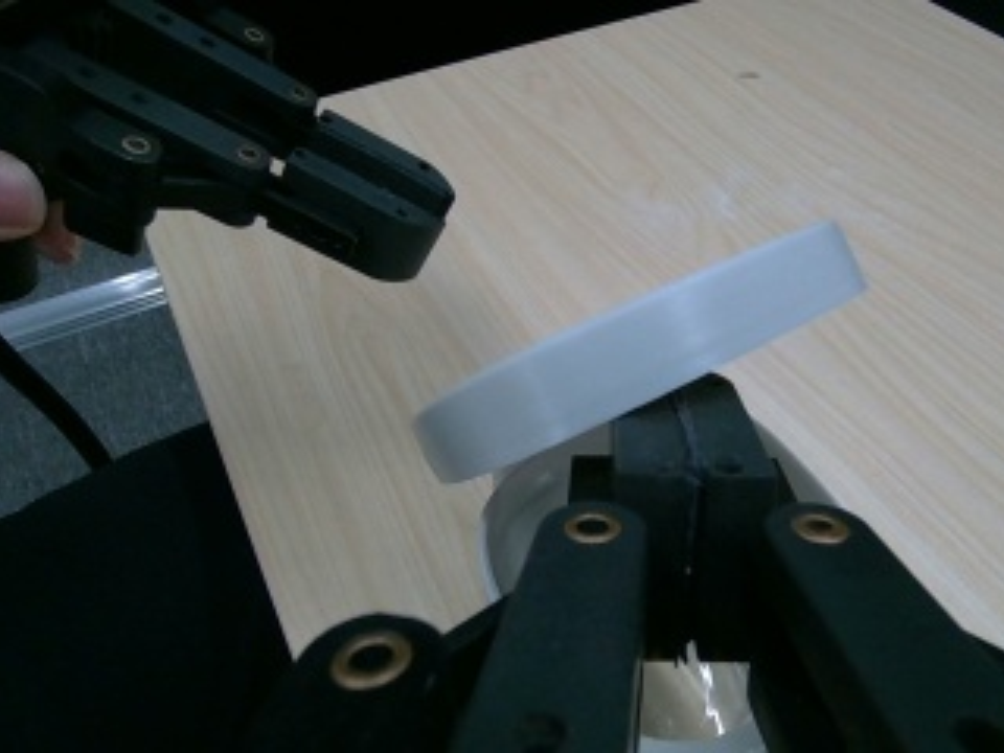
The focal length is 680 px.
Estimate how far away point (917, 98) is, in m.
0.457
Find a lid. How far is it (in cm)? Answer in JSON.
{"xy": [644, 349], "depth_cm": 9.1}
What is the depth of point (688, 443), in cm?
8.7
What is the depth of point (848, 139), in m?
0.423
